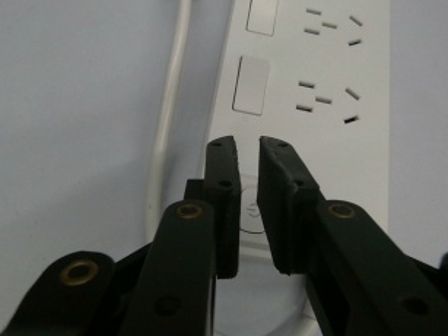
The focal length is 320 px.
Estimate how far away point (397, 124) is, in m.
0.18
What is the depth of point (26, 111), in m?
0.16
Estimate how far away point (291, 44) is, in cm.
15.9
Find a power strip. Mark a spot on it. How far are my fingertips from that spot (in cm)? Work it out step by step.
Where the fingertips would meet: at (253, 166), depth ≈ 11.2 cm
Power strip: at (302, 89), depth ≈ 15.3 cm
Ahead = object depth - fingertip depth = 15.3 - 11.2 = 4.1 cm
Right of the fingertips ≈ 2.8 cm
Down from the fingertips ≈ -3.6 cm
Distance = sqrt(ahead^2 + right^2 + down^2) = sqrt(4.1^2 + 2.8^2 + (-3.6)^2) = 6.1 cm
